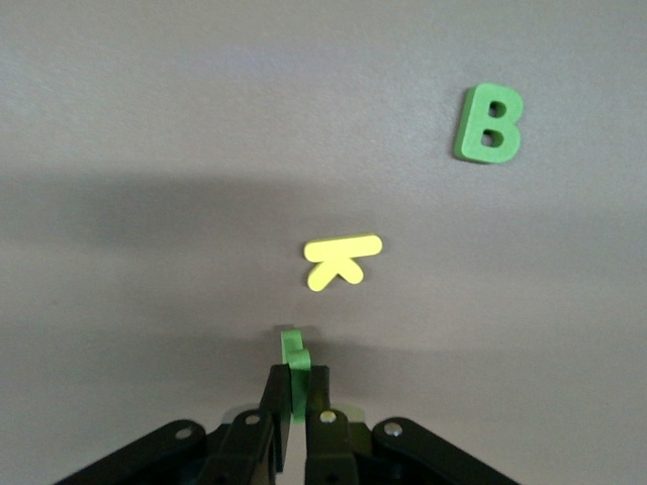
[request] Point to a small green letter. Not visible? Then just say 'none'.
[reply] (293, 357)
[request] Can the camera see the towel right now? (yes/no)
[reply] no
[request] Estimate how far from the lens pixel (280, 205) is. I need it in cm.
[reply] around 17.2 cm
